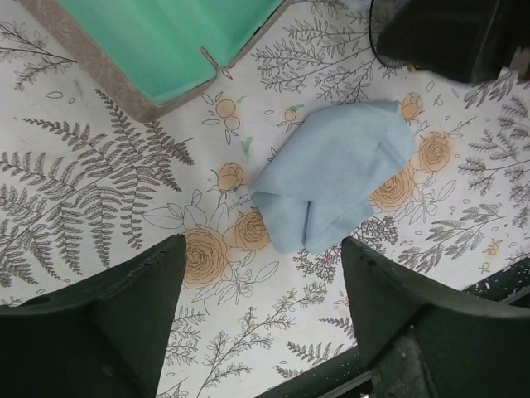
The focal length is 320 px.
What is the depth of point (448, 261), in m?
0.254
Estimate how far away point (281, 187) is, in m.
0.216
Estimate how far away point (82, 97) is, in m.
0.190
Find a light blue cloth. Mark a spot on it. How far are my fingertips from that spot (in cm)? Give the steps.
Where the fingertips would meet: at (262, 244), depth ~ 14.9 cm
Light blue cloth: at (310, 195), depth ~ 22.0 cm
Forward = object depth - fingertip depth = 22.0 - 14.9 = 7.1 cm
Right of the fingertips ~ 3.2 cm
Down from the fingertips ~ -2.4 cm
Distance = sqrt(forward**2 + right**2 + down**2) = sqrt(7.1**2 + 3.2**2 + (-2.4)**2) = 8.1 cm
